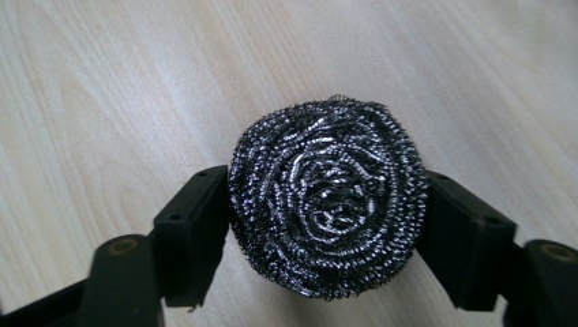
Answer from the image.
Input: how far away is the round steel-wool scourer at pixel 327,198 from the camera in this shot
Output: 0.072m
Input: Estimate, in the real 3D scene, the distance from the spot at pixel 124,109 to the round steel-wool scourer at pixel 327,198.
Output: 0.097m
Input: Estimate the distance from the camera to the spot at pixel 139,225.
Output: 0.120m
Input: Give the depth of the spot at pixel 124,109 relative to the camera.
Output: 0.122m
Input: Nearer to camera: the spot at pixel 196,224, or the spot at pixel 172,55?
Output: the spot at pixel 196,224
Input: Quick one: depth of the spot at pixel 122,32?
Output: 0.123m
